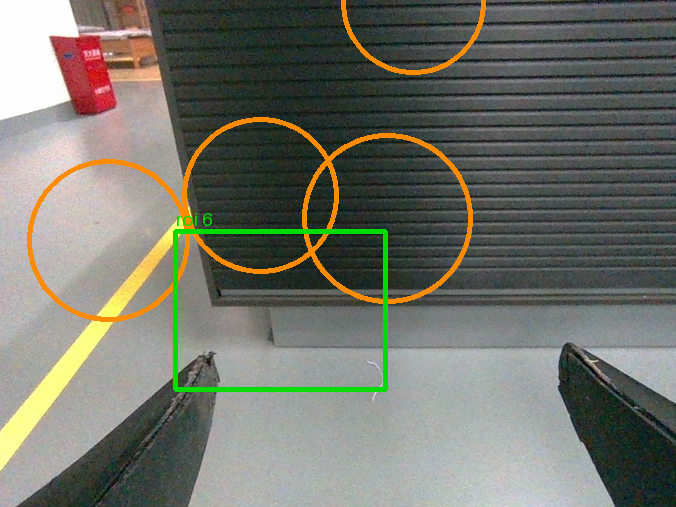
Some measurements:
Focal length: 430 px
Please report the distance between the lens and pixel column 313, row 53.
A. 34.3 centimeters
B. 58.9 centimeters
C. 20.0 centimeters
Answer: B
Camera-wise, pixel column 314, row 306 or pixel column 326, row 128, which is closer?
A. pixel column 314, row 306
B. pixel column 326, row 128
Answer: B
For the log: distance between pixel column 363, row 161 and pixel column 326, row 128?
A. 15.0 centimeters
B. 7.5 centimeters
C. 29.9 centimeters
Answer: B
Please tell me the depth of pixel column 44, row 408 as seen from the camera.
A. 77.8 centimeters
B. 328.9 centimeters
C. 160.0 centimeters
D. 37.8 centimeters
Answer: A
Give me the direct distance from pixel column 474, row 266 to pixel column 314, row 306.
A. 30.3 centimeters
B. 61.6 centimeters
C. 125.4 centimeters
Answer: A
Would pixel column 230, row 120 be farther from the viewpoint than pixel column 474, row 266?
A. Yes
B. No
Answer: B
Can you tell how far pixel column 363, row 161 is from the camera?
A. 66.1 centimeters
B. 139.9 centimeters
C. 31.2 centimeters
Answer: A
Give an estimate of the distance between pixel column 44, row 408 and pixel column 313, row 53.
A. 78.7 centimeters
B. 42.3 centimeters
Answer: A
